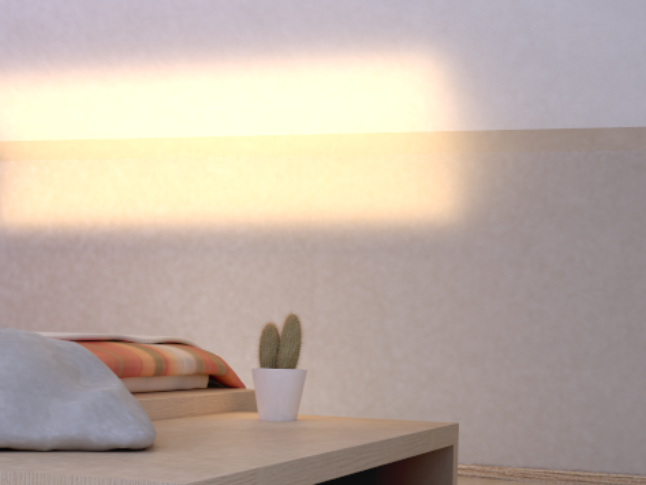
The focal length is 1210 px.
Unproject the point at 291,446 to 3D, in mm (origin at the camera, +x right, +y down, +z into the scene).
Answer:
(-62, 401, 2380)

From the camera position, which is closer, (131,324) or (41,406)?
(41,406)

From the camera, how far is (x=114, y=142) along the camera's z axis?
515 cm

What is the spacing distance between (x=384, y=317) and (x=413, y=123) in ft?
2.48

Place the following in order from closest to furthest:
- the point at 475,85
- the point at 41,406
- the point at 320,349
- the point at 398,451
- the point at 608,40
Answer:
the point at 41,406
the point at 398,451
the point at 608,40
the point at 475,85
the point at 320,349

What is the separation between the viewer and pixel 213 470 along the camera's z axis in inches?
76.0

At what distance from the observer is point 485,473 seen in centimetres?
449

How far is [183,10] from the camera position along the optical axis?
15.2 feet

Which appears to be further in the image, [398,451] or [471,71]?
[471,71]

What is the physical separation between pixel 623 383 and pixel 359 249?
3.77 ft

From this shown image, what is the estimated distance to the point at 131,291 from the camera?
5.13 m

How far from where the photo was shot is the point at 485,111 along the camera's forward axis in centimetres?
450

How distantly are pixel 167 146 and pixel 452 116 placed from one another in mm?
1244

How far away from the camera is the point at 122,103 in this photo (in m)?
5.01

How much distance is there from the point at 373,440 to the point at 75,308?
2.92 metres

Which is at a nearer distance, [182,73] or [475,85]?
[475,85]

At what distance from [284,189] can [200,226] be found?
0.40m

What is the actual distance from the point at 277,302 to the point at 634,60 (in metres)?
1.69

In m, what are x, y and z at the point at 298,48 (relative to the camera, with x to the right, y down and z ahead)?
(-0.09, -0.72, 4.58)

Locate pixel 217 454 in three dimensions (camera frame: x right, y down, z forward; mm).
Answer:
(-189, 383, 2189)

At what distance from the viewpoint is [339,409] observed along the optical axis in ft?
15.6

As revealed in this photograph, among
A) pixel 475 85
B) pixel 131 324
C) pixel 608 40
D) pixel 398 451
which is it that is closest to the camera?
pixel 398 451

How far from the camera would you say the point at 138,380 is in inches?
124
